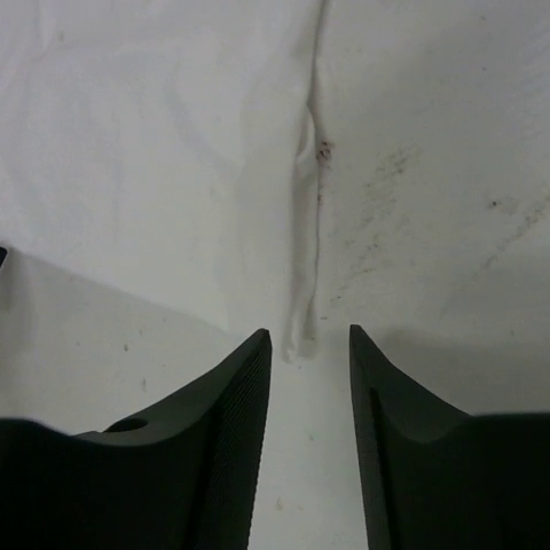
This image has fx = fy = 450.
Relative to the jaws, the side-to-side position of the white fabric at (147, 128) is 8.9 centimeters left.
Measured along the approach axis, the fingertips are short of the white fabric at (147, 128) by 13.6 centimeters.
